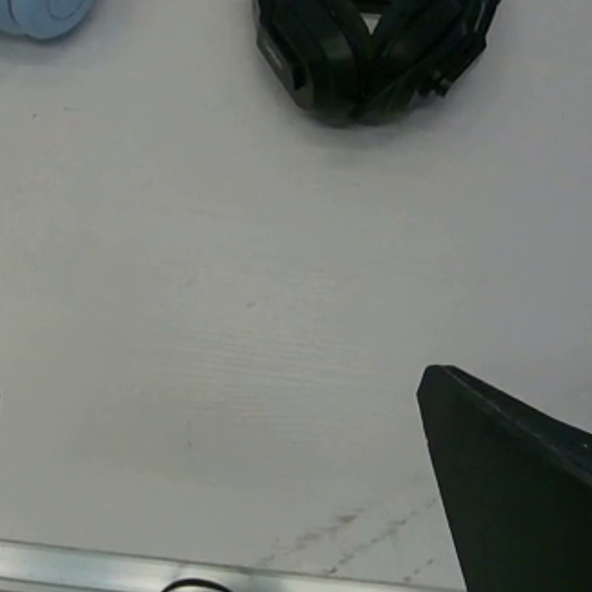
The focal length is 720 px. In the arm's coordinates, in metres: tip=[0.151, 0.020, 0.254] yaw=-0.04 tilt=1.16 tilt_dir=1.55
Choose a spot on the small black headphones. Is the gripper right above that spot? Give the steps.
Small black headphones: at (347, 73)
Spot straight below the gripper: (233, 456)
Offset right in the picture ≈ 0.071 m
Offset up in the picture ≈ 0.208 m
Picture right, in the arm's axes = (cos(yaw), sin(yaw)) = (cos(-0.04), sin(-0.04)) = (0.999, -0.040)
Picture up, in the arm's axes = (-sin(yaw), cos(yaw)) = (0.040, 0.999)
Move = offset right × picture right + offset up × picture up = 0.071 × (0.999, -0.040) + 0.208 × (0.040, 0.999) = (0.079, 0.205) m
Target = tip + move = (0.151, 0.020) + (0.079, 0.205) = (0.230, 0.225) m
Distance to move = √(0.079² + 0.205²) = 0.220 m
Lined up (within 0.02 m)? 0.220 ≥ 0.02, so no
